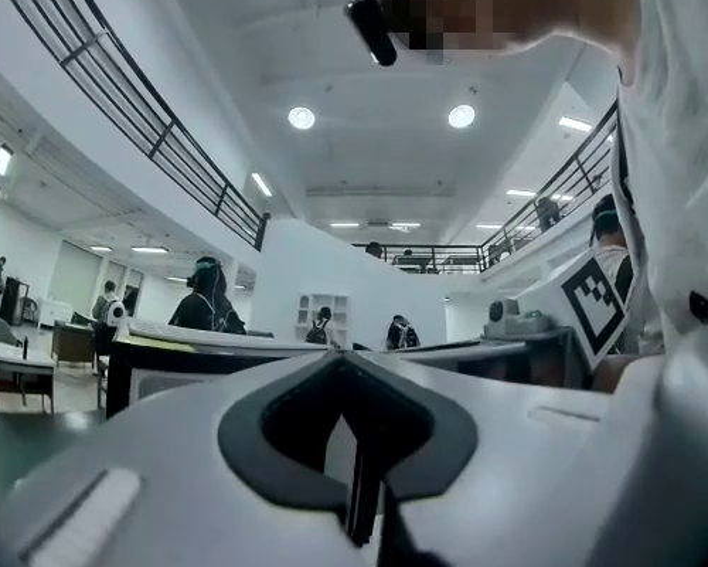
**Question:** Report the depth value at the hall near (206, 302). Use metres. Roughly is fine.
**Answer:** 1.07 metres

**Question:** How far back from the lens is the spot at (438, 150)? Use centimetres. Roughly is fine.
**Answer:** 492 centimetres

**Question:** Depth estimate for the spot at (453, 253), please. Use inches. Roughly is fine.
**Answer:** 262 inches

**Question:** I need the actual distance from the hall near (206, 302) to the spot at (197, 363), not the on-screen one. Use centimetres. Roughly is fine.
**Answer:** 110 centimetres

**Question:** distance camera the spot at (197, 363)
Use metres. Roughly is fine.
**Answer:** 0.20 metres

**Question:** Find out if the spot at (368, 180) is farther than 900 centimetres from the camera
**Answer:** no

